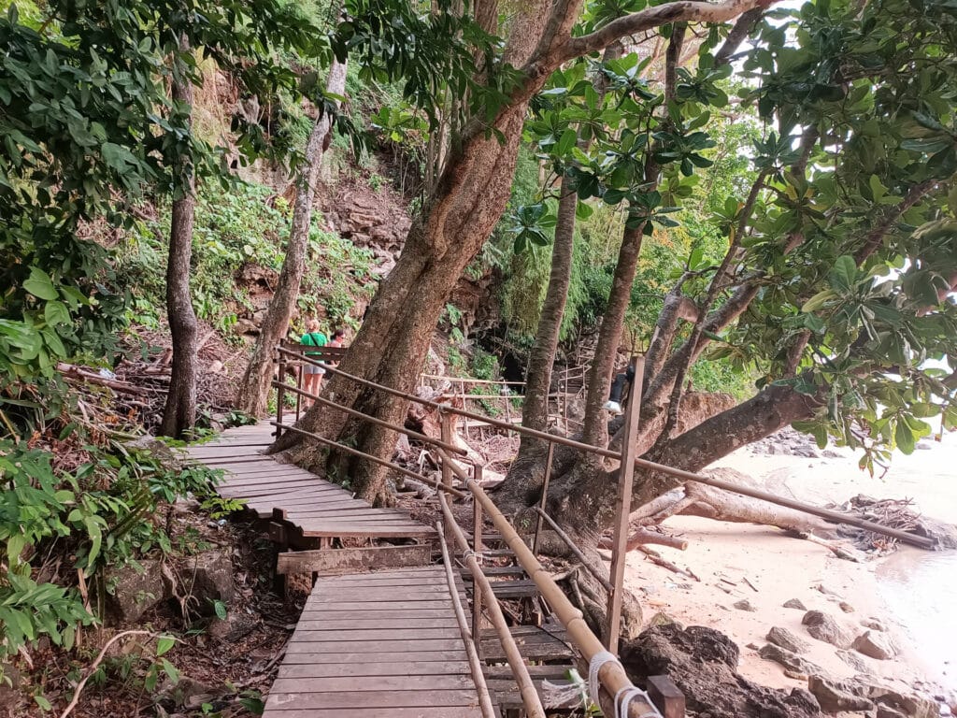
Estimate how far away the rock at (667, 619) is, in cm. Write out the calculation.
Edges: (647, 622), (683, 624)
Actual size ≈ 35.0 cm
Apparent size = √((683 − 647)² + (624 − 622)²) = 36 px
Focal length ≈ 560 px
Distance = focal length × actual size ÷ apparent size = 560 × 35.0 ÷ 36 = 544.4 cm
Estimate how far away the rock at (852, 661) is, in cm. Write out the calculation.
Edges: (839, 649), (871, 673)
Actual size ≈ 39.6 cm
Apparent size = √((871 − 839)² + (673 − 649)²) = 40 px
Distance = focal length × actual size ÷ apparent size = 560 × 39.6 ÷ 40 = 554.4 cm
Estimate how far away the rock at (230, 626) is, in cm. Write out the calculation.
Edges: (209, 634), (257, 619)
Actual size ≈ 31.4 cm
Apparent size = √((257 − 209)² + (634 − 619)²) = 50 px
Distance = focal length × actual size ÷ apparent size = 560 × 31.4 ÷ 50 = 351.7 cm
